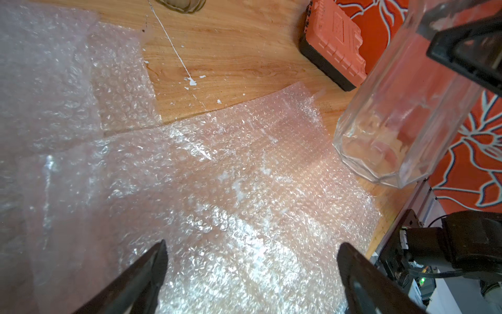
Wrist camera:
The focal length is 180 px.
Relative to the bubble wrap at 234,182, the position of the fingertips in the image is lower.
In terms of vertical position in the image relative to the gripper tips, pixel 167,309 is further down.
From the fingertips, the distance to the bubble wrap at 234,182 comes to 0.129 metres.
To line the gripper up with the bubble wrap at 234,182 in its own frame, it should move 0.024 metres left and 0.044 metres down.
